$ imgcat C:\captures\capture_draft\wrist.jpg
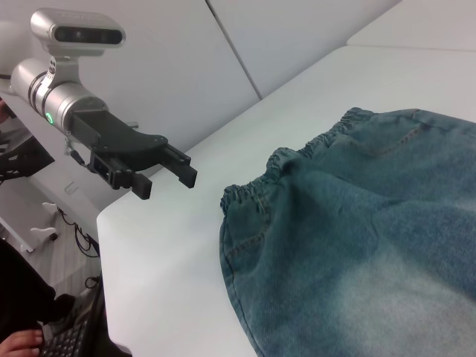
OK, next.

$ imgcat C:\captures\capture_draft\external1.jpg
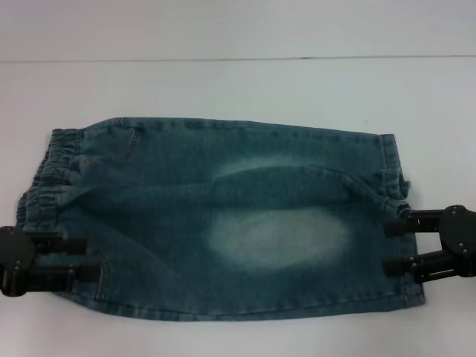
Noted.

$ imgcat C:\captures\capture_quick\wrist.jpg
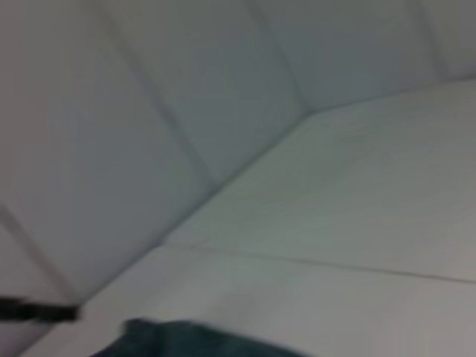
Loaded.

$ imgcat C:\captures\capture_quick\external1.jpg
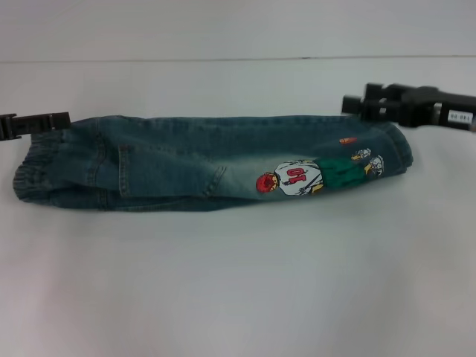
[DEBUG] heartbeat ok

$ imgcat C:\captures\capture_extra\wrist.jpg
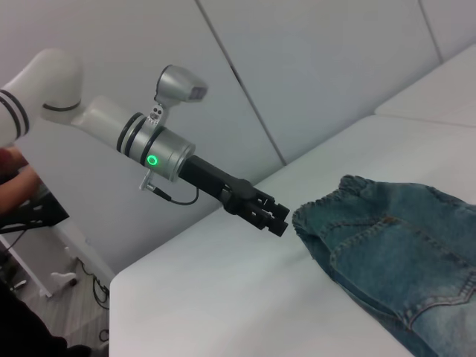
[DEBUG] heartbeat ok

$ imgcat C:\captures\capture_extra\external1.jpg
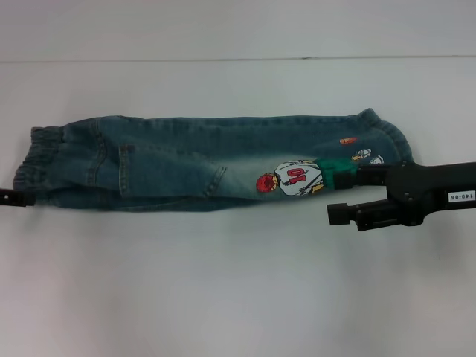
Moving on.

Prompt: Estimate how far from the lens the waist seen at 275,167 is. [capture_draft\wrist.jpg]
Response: The photo places the waist seen at 275,167 at a depth of 23.9 inches.

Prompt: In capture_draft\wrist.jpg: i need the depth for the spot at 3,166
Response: The z-distance from the camera to the spot at 3,166 is 66.0 inches.

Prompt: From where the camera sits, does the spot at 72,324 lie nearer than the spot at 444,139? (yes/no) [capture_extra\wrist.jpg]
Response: No

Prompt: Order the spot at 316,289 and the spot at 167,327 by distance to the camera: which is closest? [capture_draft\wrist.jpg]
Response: Of the spot at 316,289 and the spot at 167,327, nearest the camera position is the spot at 316,289.

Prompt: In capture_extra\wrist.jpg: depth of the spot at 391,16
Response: Seen from the camera, the spot at 391,16 lies at a depth of 35.7 inches.

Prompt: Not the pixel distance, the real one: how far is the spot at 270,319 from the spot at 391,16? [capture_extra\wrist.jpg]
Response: The distance from the spot at 270,319 to the spot at 391,16 is 26.6 inches.

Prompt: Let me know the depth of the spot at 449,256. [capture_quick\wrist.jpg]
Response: Judging by eye, the spot at 449,256 is 19.5 inches from the camera.

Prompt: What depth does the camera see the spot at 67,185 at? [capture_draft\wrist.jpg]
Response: The scene depth at the spot at 67,185 is 70.0 inches.

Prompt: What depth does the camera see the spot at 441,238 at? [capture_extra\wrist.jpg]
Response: Looking through the camera, the spot at 441,238 is about 18.8 inches away.

